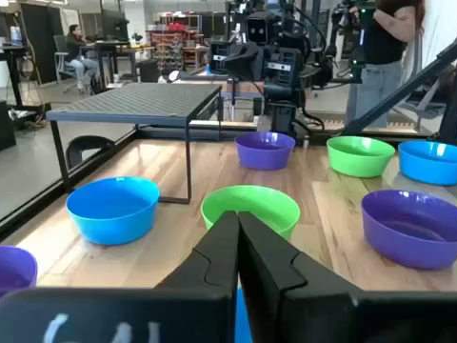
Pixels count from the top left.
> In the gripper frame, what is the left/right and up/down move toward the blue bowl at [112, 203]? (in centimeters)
left 16.0 cm, down 14.0 cm
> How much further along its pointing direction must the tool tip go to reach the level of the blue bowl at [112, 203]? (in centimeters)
31.5 cm
